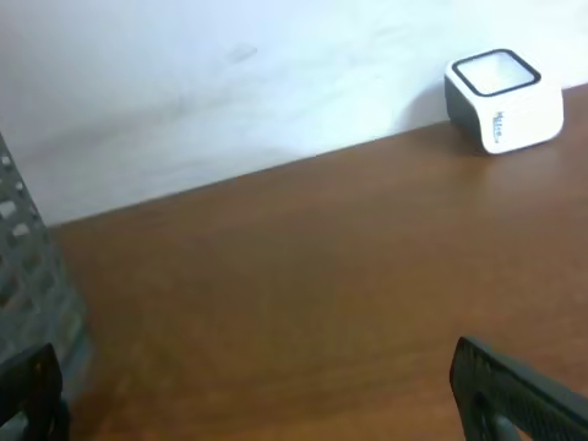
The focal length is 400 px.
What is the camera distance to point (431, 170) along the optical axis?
483 mm

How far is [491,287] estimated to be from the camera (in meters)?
0.318

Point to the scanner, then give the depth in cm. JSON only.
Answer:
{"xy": [502, 99], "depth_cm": 45.9}

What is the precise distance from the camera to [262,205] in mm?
520

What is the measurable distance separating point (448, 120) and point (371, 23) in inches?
6.88

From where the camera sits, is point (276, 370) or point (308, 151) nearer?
point (276, 370)

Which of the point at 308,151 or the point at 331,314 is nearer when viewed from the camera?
the point at 331,314

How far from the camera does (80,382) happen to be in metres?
0.321

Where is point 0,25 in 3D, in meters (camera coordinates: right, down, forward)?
(-0.405, -0.271, 0.510)

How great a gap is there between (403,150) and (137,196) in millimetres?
428

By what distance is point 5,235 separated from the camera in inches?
10.38

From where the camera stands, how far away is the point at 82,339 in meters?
0.325

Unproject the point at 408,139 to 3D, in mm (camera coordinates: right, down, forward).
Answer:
(158, -114, 572)

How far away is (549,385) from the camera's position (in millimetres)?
77

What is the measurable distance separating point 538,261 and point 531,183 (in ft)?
0.393

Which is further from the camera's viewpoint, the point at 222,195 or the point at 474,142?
the point at 222,195

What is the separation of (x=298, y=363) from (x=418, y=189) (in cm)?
25.1

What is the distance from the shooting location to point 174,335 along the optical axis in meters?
0.355
